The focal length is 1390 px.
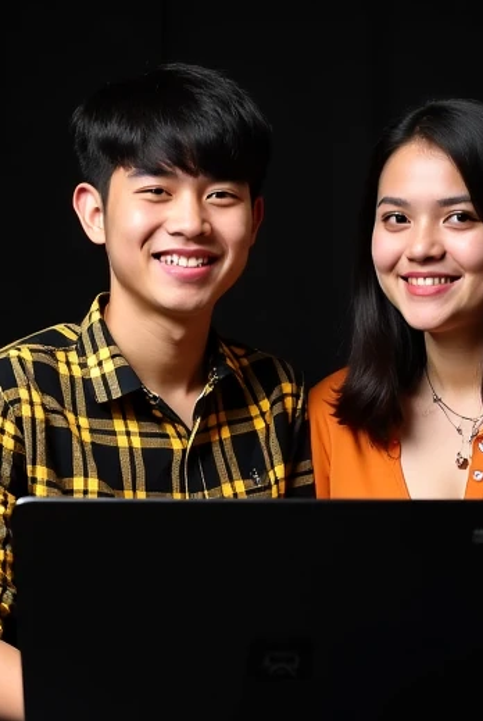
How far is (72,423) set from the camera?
189cm

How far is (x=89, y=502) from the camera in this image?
1038mm

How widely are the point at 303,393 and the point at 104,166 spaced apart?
0.46 m

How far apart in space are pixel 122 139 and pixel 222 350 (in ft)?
1.10

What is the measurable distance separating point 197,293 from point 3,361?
28 cm

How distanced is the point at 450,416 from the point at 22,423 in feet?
2.08

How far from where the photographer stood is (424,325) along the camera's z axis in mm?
1979

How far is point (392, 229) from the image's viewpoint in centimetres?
202

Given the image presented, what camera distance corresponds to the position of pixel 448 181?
6.51 ft

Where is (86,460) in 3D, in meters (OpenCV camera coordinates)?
(-0.21, 0.13, 1.89)

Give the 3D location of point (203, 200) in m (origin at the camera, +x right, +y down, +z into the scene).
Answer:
(-0.05, -0.22, 1.91)

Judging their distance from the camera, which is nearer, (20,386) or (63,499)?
(63,499)

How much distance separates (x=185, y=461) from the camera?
6.38 ft

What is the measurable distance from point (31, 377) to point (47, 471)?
5.1 inches

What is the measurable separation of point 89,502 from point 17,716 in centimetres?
48

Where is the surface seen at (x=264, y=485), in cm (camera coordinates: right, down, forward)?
(3, 18, 200)

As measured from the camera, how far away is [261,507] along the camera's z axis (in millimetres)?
1053

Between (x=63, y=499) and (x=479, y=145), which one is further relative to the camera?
(x=479, y=145)

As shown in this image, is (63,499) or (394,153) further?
(394,153)

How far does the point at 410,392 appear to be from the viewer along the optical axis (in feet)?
6.95

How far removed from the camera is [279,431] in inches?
80.9
